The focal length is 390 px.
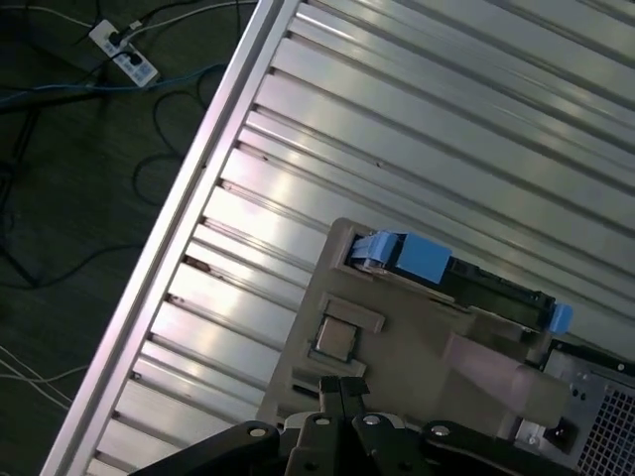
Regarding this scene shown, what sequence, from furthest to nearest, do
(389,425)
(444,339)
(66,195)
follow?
(66,195) > (444,339) > (389,425)

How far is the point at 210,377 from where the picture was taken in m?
0.367

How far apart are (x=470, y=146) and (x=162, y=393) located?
378mm

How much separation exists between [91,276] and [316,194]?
1059mm

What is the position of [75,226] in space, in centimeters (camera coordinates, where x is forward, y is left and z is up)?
(117.8, 72.5, 5.2)

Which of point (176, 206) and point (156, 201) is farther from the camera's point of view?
point (156, 201)

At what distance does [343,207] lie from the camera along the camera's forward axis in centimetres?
37.5

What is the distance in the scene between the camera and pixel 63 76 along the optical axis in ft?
3.779

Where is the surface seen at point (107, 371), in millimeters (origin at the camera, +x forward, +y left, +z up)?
(367, 196, -120)

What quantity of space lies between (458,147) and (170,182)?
100.4cm

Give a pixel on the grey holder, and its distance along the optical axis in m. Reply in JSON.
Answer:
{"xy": [417, 342], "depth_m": 0.366}

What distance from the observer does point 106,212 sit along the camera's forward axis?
1182mm

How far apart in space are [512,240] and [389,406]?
19.7 cm

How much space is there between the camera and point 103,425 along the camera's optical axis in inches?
14.28

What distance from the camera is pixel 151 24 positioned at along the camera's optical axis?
3.948ft

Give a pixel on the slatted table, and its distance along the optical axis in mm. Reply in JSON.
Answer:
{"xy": [417, 110], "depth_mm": 380}

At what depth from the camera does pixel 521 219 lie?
0.379m

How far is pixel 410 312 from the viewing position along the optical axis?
366 mm

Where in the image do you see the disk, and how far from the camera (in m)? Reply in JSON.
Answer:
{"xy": [412, 258], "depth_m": 0.216}

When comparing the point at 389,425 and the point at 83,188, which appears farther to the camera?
the point at 83,188
